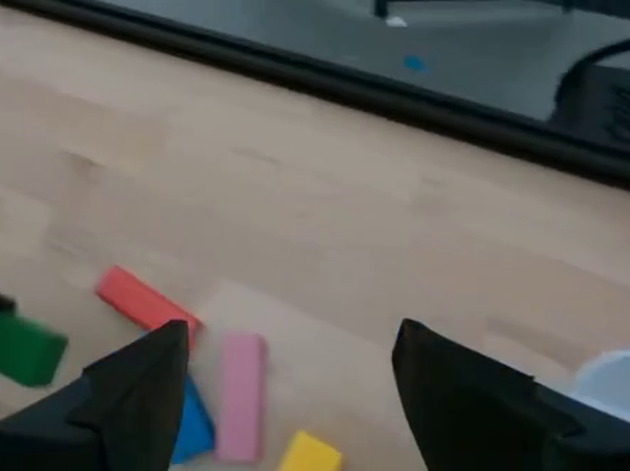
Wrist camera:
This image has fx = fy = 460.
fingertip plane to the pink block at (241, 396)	5 inches.
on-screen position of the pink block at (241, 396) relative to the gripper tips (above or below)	Below.
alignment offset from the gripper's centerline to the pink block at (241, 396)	Left by 1 inch, down by 5 inches.
